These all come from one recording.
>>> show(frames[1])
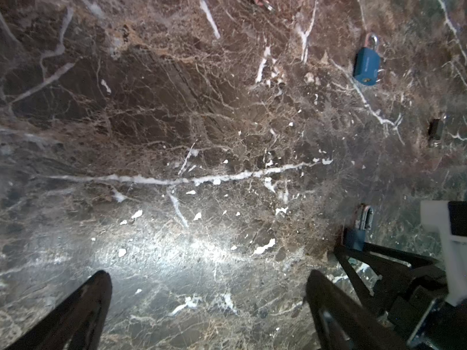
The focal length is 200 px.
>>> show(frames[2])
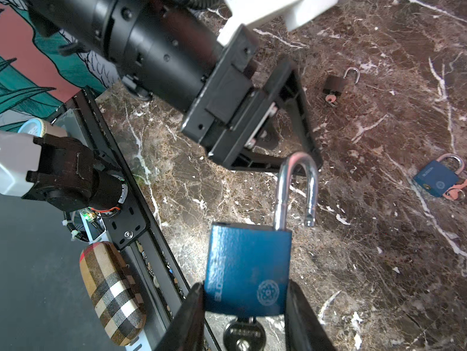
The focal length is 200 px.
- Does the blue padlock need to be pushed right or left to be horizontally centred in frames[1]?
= left
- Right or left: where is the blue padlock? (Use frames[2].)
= right
